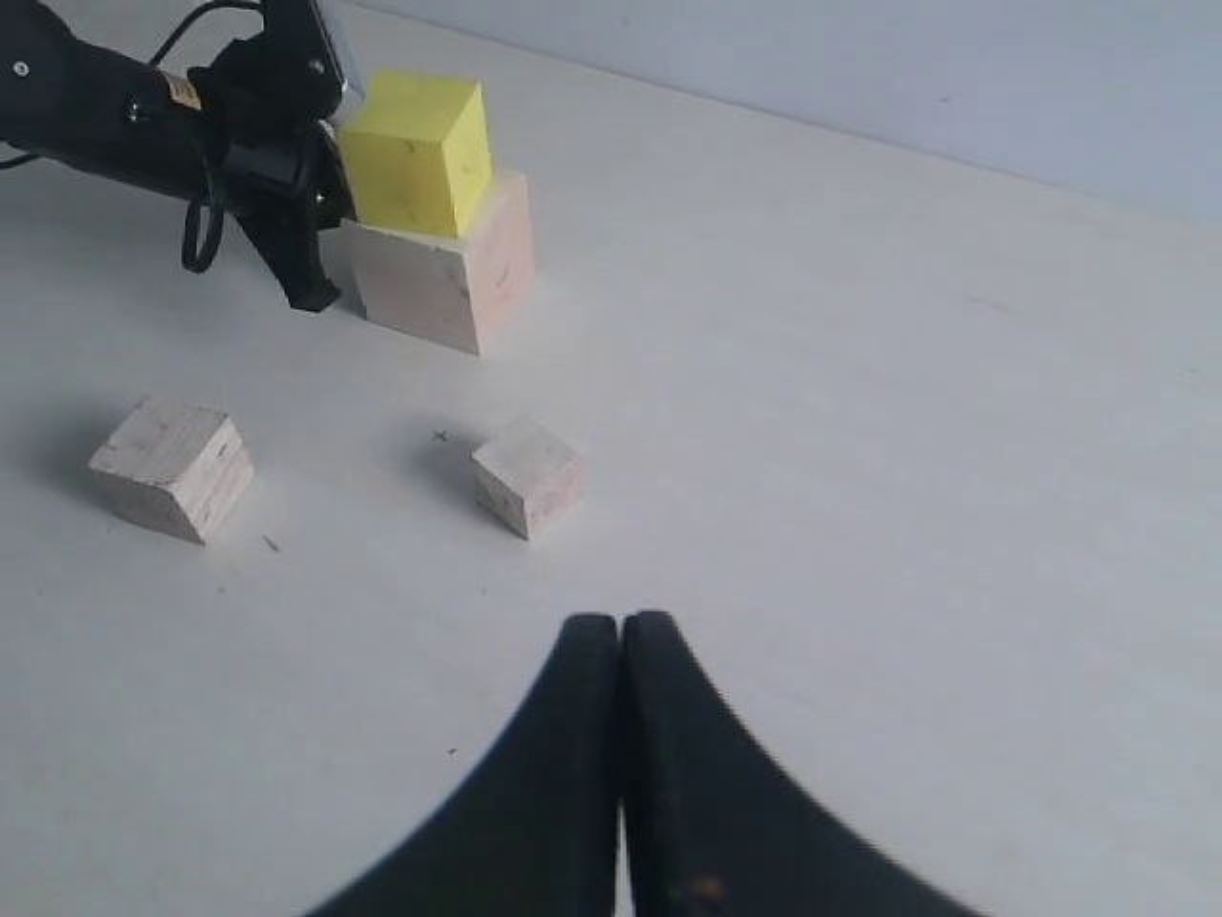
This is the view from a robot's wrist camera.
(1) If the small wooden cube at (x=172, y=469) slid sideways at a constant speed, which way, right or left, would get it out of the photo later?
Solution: right
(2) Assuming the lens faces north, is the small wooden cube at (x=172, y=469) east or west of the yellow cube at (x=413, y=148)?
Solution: west
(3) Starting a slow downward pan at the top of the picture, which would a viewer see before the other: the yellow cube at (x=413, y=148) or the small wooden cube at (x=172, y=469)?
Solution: the yellow cube
